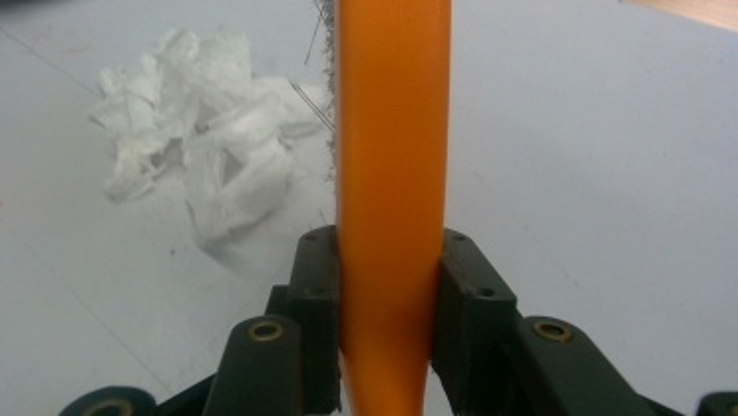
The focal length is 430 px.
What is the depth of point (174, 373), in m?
0.181
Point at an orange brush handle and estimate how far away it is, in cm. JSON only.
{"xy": [392, 52], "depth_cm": 8.0}
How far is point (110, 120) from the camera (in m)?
0.270
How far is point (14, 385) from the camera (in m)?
0.182
